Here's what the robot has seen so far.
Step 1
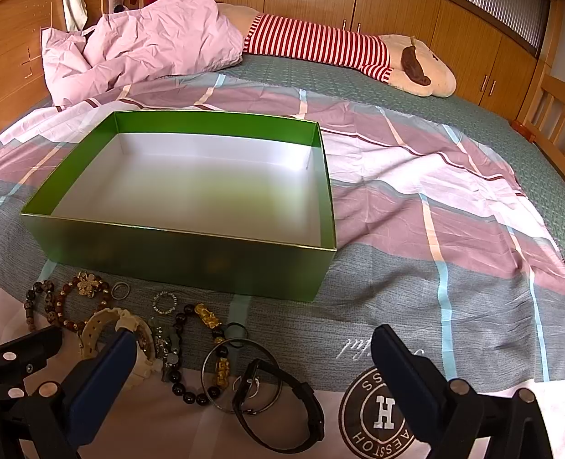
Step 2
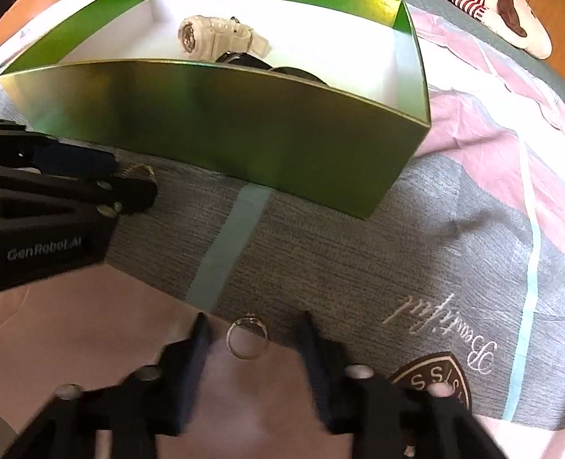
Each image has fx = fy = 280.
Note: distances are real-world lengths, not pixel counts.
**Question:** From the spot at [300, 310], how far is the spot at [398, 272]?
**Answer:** From the spot at [300, 310] to the spot at [398, 272] it is 2.1 inches.

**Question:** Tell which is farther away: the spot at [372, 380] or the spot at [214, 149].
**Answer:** Of the spot at [372, 380] and the spot at [214, 149], the one with the larger depth is the spot at [214, 149].

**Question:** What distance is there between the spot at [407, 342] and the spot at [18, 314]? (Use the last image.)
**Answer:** The distance of the spot at [407, 342] from the spot at [18, 314] is about 8.4 inches.

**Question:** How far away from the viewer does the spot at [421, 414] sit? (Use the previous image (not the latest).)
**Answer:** The depth of the spot at [421, 414] is 2.5 inches.

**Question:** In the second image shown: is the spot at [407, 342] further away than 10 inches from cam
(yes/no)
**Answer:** No

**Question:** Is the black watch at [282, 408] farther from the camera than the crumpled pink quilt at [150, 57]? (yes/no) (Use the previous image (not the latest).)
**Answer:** No

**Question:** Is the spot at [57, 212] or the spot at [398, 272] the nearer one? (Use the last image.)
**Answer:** Of the spot at [57, 212] and the spot at [398, 272], the lower depth value goes to the spot at [57, 212].

